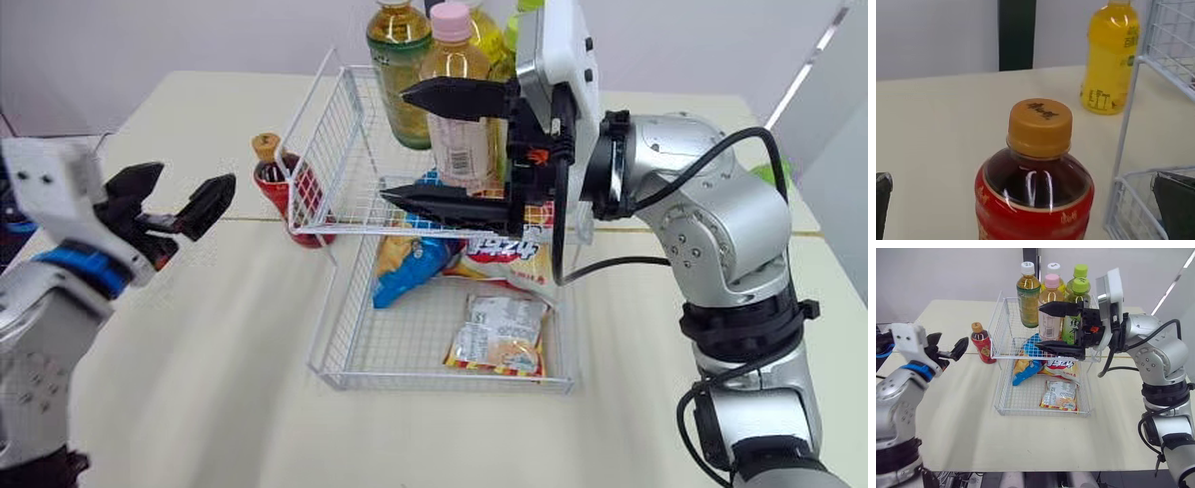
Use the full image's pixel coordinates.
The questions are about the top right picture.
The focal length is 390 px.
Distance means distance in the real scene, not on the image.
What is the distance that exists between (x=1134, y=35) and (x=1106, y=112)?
9.9cm

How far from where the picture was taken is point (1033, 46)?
757 millimetres

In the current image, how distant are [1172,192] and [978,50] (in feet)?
2.210

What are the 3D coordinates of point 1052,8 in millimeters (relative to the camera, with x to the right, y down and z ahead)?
(29, -205, 734)

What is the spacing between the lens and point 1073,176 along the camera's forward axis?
7.47 inches

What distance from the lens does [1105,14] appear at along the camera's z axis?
1.525 feet

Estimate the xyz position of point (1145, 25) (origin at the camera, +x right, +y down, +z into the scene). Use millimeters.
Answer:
(63, -54, 236)

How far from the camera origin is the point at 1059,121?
17.6 centimetres

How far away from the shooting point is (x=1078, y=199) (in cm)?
18.4

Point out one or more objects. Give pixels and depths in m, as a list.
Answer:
- red bottle (1034, 237): 0.179 m

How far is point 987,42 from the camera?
0.735m

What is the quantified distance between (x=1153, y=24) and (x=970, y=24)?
52.4cm

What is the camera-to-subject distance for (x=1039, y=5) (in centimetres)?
72.6

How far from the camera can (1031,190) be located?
0.180 m
